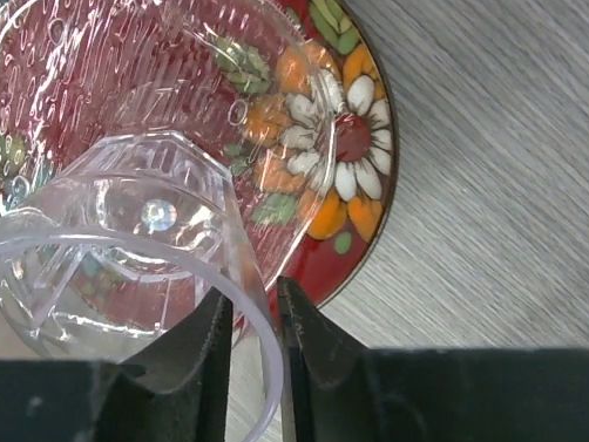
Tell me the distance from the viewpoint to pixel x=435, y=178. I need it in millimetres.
185 millimetres
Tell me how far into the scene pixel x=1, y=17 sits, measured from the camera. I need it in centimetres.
15.8 centimetres
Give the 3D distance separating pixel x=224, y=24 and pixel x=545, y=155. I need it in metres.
0.128 metres
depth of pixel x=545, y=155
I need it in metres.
0.180 metres
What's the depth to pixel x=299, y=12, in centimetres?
15.0 centimetres
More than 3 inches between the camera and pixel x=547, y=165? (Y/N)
Y
